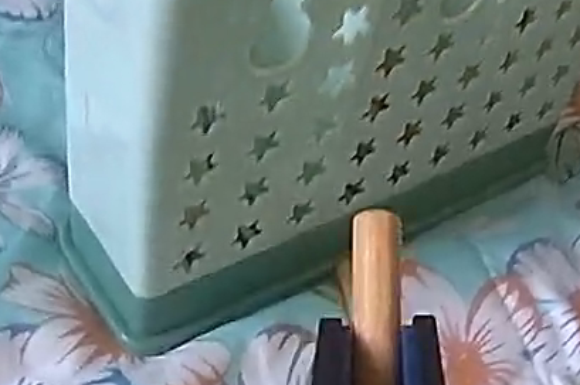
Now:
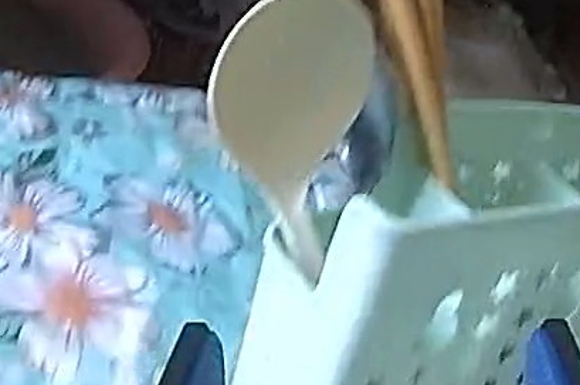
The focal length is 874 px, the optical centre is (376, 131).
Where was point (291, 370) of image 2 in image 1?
[109, 108]
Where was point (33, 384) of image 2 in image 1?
out of view
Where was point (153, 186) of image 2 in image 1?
out of view
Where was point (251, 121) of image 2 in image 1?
out of view
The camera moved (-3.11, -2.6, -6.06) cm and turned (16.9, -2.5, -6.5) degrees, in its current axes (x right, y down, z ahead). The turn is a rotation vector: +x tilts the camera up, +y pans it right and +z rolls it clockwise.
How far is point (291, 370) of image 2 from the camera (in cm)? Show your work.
Match in image 1: (109, 108)
Lens distortion: too large to triangulate
Depth ≈ 25.7 cm
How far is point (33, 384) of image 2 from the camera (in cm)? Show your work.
Match in image 1: out of view, so can't triangulate
Depth ≈ 29.3 cm
